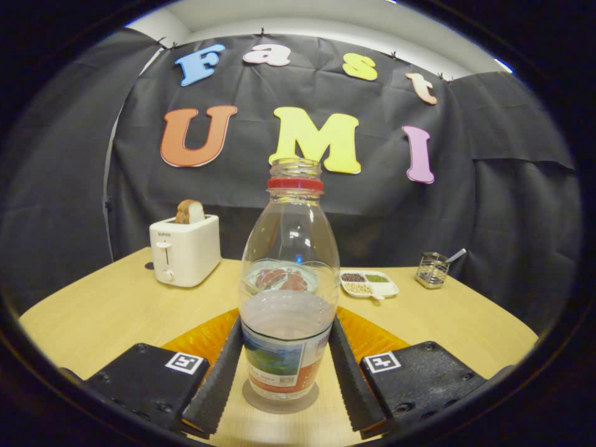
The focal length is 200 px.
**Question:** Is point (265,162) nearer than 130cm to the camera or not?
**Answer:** yes

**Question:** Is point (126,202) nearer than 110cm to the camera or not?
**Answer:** yes

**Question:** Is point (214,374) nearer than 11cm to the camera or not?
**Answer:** yes

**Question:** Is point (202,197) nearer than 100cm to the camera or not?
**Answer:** yes

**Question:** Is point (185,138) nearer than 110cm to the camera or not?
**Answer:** yes

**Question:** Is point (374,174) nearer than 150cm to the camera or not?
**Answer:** yes

